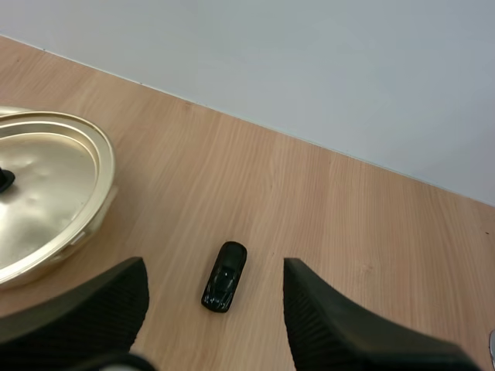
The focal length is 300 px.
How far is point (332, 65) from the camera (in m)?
0.336
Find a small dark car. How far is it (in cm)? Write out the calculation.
Pixel: (220, 287)
Edge pixels: (212, 310), (236, 243)
Size in pixels = √((236 − 212)² + (310 − 243)²) = 71 px
Real size ≈ 6.6 cm
Depth = focal length × real size / size in pixels = 300 × 6.6 / 71 = 27.9 cm
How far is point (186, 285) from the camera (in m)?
0.286
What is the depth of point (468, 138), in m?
0.368
